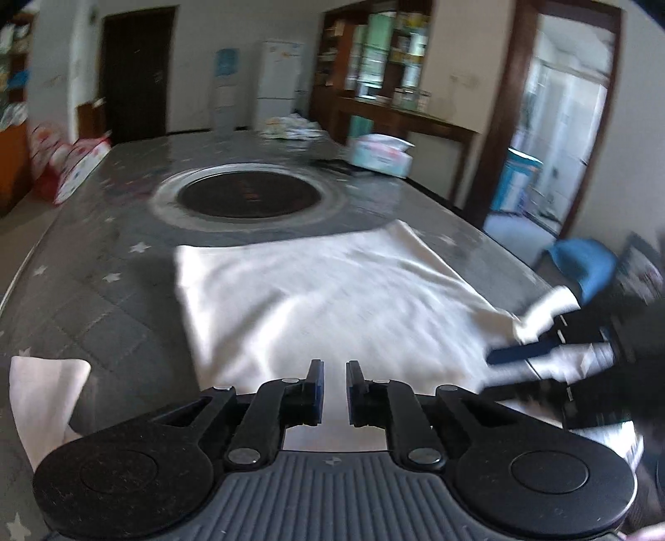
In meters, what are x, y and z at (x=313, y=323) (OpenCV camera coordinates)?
(-0.017, 0.024, 0.238)

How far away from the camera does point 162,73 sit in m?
2.790

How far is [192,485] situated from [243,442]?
1.9 cm

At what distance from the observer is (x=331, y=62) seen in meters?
3.313

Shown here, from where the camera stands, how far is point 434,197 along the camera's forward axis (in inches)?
93.52

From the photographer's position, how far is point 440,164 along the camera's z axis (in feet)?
7.291

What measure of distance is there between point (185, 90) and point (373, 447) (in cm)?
446.8

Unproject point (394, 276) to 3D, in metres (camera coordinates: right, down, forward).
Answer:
(0.060, -0.017, 0.310)

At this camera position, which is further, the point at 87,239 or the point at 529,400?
the point at 87,239

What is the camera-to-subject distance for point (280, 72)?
3.101m

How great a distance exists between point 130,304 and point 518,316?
1.278 ft

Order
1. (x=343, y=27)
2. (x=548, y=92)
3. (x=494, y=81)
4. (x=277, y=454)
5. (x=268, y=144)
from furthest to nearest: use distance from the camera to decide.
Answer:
1. (x=343, y=27)
2. (x=548, y=92)
3. (x=494, y=81)
4. (x=268, y=144)
5. (x=277, y=454)

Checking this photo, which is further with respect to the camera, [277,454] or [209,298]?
[209,298]

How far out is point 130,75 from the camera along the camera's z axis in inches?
101.59

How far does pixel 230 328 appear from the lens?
0.710 feet

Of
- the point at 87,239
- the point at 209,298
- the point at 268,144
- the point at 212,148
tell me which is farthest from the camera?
the point at 268,144

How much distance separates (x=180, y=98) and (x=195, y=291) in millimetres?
4314

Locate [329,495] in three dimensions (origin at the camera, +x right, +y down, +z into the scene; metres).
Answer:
(-0.001, 0.038, 0.049)

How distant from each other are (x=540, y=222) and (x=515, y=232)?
0.919 meters

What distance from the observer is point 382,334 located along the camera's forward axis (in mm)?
241

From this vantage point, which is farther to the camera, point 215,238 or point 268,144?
point 268,144

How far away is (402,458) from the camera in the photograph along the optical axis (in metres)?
0.060

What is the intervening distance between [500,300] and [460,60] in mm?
2392
